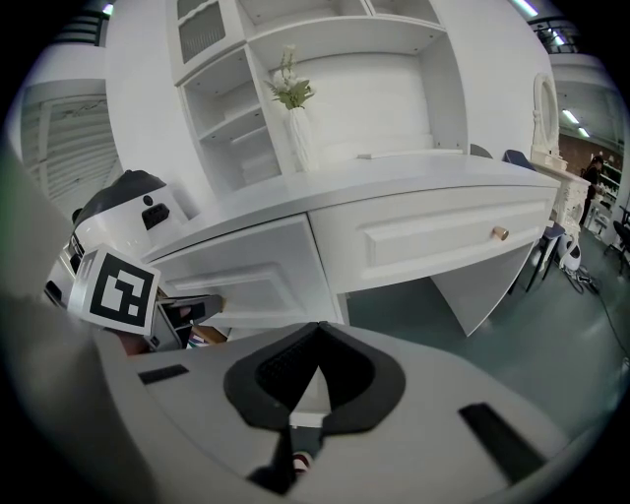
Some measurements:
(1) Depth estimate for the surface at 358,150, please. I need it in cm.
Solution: Around 60.0 cm.
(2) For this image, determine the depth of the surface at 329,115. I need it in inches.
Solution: The camera is 20.5 in from the surface at 329,115.
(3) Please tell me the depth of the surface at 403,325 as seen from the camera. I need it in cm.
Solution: 68.6 cm or so.
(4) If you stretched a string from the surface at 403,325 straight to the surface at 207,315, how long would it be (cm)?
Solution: Straight line: 84.8 cm.
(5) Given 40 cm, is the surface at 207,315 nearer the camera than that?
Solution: Yes.
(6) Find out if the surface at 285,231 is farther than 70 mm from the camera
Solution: Yes.
